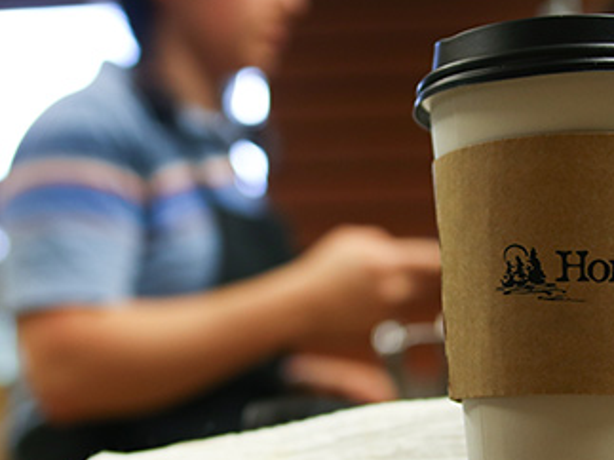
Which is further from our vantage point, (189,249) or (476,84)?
(189,249)

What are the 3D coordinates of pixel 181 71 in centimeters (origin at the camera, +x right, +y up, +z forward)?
(-16, 20, 151)

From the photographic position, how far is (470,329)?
16.1 inches

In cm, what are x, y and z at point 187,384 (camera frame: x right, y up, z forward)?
(-13, -17, 130)

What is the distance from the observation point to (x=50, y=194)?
1.27 metres

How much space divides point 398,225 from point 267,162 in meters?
0.34

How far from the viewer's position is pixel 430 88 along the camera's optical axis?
1.41 feet

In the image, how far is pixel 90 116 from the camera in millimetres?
1305

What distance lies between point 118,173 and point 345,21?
159 centimetres

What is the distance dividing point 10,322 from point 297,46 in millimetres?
1012

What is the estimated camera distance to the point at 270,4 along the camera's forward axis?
1514mm

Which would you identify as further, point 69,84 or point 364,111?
point 69,84

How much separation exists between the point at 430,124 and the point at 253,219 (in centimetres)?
105

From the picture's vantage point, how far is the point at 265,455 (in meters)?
0.50

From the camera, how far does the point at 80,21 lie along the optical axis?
149 inches

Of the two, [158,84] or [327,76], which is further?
[327,76]

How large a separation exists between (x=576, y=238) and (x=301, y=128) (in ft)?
7.91

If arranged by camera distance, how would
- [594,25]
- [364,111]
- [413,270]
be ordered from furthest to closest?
[364,111]
[413,270]
[594,25]

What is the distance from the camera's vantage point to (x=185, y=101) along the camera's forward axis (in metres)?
1.50

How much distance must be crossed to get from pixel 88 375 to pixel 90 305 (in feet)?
0.25

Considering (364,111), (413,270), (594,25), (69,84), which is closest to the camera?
(594,25)

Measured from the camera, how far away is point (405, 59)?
276 centimetres

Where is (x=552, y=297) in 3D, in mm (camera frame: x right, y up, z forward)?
(81, -22, 384)
